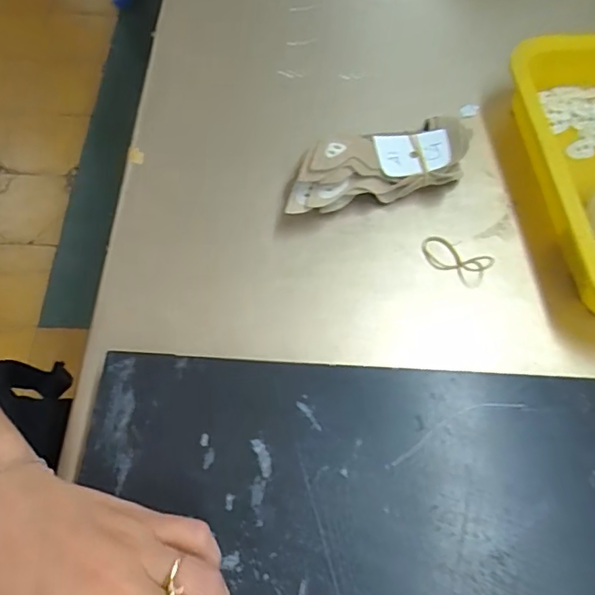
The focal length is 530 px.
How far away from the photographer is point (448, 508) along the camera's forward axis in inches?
11.06

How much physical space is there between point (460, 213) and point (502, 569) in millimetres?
238

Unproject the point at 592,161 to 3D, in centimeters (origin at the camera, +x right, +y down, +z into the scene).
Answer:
(23.5, -10.8, 41.9)

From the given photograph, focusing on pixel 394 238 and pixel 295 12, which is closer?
pixel 394 238

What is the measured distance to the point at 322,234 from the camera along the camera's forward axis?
15.05 inches

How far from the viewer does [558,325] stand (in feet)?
1.183

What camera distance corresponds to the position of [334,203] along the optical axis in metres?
0.377

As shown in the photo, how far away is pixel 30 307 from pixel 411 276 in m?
1.017

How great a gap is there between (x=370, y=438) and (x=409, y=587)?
0.075 metres

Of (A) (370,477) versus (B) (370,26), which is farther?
(B) (370,26)

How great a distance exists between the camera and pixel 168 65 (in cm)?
47.6

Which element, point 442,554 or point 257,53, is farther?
point 257,53

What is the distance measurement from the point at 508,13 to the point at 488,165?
0.195 m

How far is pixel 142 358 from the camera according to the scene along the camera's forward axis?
312 mm

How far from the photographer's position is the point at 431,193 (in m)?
0.399

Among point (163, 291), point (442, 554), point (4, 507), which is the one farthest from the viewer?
point (163, 291)

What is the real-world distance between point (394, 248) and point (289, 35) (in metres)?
0.230

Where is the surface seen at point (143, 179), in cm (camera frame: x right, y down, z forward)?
(-11.8, -9.0, 40.3)

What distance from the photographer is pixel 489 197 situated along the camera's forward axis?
402 millimetres

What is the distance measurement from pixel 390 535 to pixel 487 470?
65 mm

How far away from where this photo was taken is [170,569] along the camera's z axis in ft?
0.744

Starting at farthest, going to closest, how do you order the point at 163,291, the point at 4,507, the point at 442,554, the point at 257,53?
1. the point at 257,53
2. the point at 163,291
3. the point at 442,554
4. the point at 4,507

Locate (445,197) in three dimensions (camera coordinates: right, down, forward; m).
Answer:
(0.113, -0.076, 0.400)
